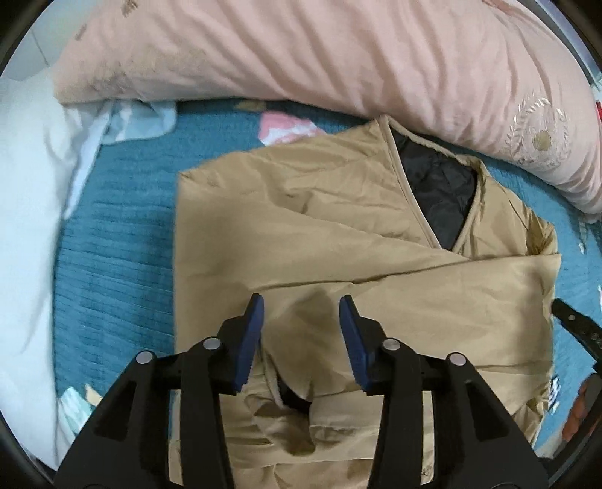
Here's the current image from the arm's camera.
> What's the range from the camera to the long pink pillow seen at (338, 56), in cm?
12.9 cm
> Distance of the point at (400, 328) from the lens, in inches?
5.5 in
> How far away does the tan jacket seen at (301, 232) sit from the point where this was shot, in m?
0.151 m
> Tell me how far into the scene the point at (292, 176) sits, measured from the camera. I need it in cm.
17.4 cm
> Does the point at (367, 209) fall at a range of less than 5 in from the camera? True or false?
false
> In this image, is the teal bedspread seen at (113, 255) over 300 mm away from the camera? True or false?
false
